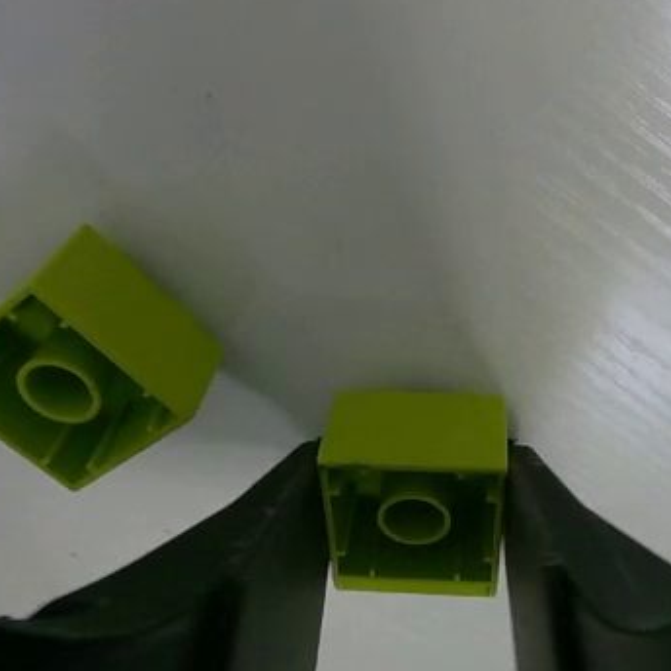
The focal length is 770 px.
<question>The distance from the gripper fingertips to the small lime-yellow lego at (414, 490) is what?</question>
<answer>about 16mm</answer>
